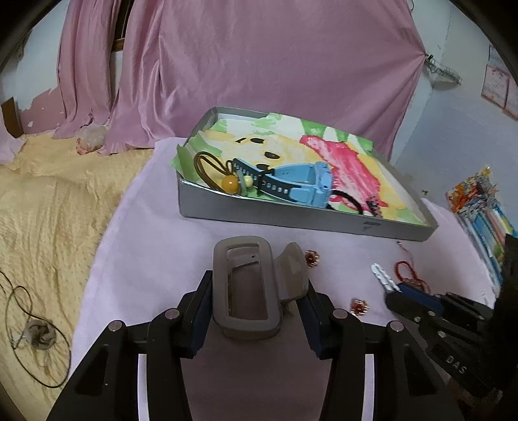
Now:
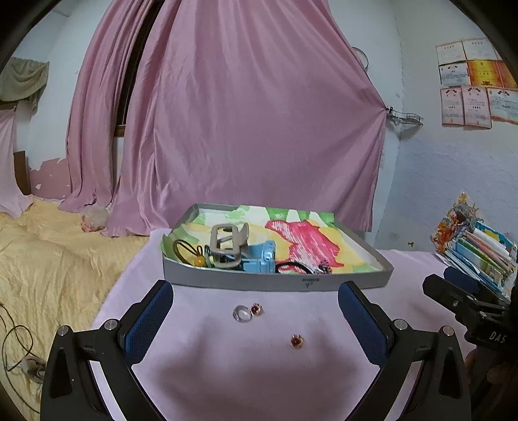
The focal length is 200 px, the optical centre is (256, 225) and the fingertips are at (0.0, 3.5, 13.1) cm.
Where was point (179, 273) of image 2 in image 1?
[204, 203]
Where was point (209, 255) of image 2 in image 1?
[244, 174]
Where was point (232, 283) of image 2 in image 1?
[276, 218]
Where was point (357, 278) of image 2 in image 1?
[410, 230]
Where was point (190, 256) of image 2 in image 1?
[216, 175]
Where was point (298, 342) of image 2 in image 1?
[362, 310]
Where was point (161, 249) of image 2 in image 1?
[175, 166]
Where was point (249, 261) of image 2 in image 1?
[300, 186]
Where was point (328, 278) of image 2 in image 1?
[390, 224]
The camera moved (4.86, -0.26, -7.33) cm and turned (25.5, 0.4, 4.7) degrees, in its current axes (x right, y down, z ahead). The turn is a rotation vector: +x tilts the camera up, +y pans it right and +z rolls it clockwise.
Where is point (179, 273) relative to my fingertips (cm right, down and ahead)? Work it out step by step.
Same point in image 1: (204, 203)
Lens distortion: too large to triangulate
Depth ≈ 21.7 cm
Right of the camera ≈ -9.0 cm
Down from the camera ≈ 5.6 cm
Offset = (right, down, depth) - fingertips = (-9.0, 5.6, 21.7) - (0.0, 3.5, 13.1) = (-9.0, 2.1, 8.6) cm
Between the fingers? no
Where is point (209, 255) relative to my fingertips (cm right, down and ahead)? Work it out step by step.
Same point in image 1: (244, 174)
Lens distortion: small
With the camera's turn undone = (244, 174) rotated by (-25.5, -0.4, -4.7) degrees = (242, 266)
Parallax in x = 242 - 209 = 33 px
Pixels from centre = 242 - 256 = -14 px
Depth = (focal length · move right - pixels from centre · move ahead) / parallax = (200 · 4.86 - (-14) · (-7.33)) / 33 = (972 - 102.62) / 33 = 869.38 / 33 = 26.3 cm
Right of the camera = (x - centre x) · depth / focal length = (209 - 256) · 26.3 / 200 = -6.2 cm
Down from the camera = (y - centre y) · depth / focal length = (255 - 225) · 26.3 / 200 = 3.9 cm
Offset = (right, down, depth) - fingertips = (-6.2, 3.9, 26.3) - (0.0, 3.5, 13.1) = (-6.2, 0.4, 13.2) cm
Between the fingers? no
